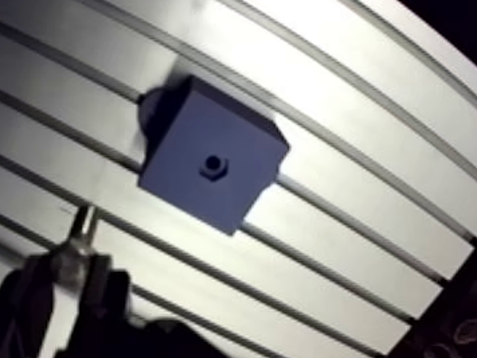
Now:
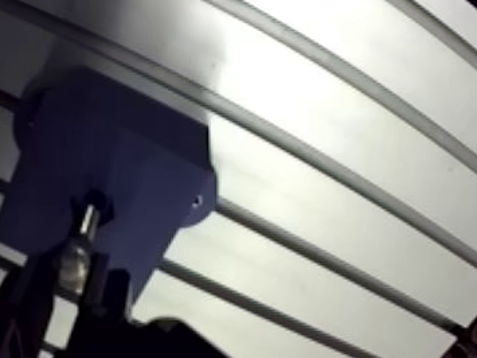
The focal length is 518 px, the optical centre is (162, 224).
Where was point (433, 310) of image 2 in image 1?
[424, 265]
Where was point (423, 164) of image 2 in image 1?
[417, 155]
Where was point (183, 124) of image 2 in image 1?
[262, 121]
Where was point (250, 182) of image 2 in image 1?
[300, 162]
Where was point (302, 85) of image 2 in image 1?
[339, 97]
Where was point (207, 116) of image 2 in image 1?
[273, 115]
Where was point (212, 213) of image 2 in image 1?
[273, 185]
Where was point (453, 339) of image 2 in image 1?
[439, 289]
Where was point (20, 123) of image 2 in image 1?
[145, 113]
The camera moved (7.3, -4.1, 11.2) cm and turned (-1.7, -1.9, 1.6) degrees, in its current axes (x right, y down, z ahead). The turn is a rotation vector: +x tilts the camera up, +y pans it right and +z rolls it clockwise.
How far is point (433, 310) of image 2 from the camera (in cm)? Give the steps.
Same point in image 1: (424, 265)
Lens distortion: too large to triangulate
Depth by eye ≈ 32.0 cm
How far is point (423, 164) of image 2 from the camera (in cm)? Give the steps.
Same point in image 1: (417, 155)
Lens distortion: too large to triangulate
Depth by eye ≈ 26.8 cm
